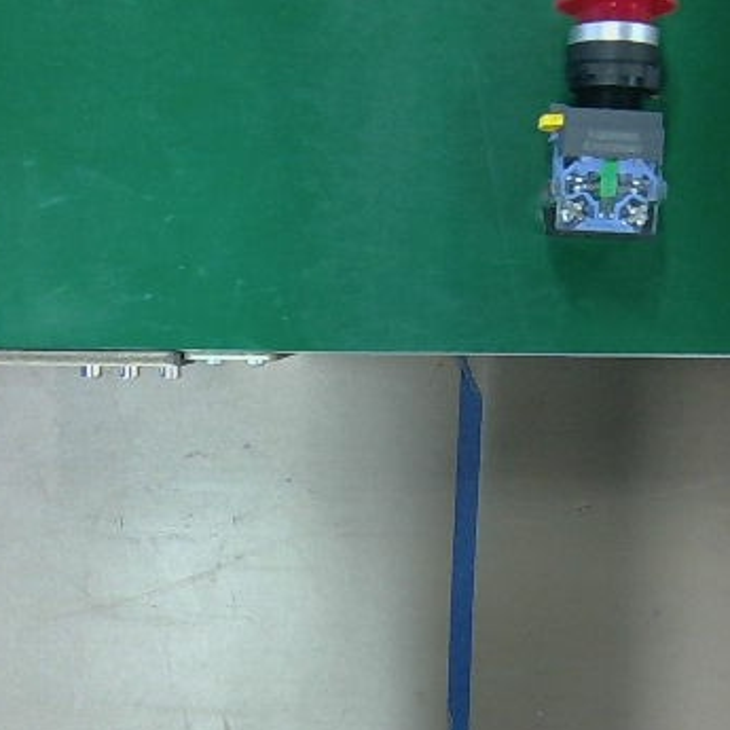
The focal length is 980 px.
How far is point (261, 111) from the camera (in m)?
0.336
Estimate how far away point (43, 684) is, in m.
0.442
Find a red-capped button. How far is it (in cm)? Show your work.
Location: (589, 1)
Edges: (555, 1), (678, 1)
Span in pixels = 678 - 555 = 123 px
Actual span ≈ 4.0 cm
Depth = focal length * actual span / span in pixels = 980 * 4.0 / 123 = 31.9 cm
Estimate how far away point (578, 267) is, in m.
0.345
